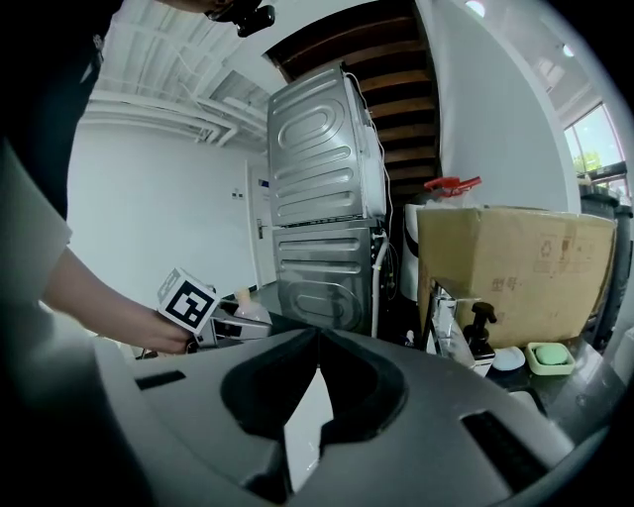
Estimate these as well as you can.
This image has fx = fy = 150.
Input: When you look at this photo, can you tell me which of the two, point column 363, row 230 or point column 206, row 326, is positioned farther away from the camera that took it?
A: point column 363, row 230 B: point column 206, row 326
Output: A
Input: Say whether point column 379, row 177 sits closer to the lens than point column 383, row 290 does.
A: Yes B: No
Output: A
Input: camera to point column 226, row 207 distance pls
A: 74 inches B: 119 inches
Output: A
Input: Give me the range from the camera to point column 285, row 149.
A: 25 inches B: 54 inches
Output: A
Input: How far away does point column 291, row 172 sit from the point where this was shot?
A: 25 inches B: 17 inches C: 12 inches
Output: A
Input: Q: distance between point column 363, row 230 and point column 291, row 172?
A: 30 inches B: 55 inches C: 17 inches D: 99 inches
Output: C
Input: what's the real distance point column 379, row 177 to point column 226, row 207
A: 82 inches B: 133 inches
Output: A
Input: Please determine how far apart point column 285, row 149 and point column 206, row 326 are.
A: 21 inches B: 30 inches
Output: B
